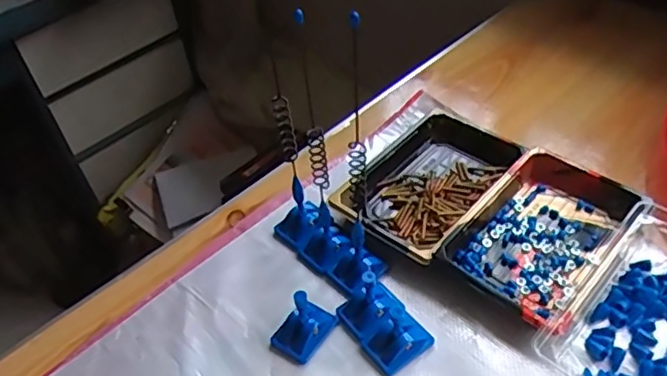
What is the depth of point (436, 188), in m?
0.526
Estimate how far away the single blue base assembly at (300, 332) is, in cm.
44.0
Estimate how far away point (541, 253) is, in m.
0.470
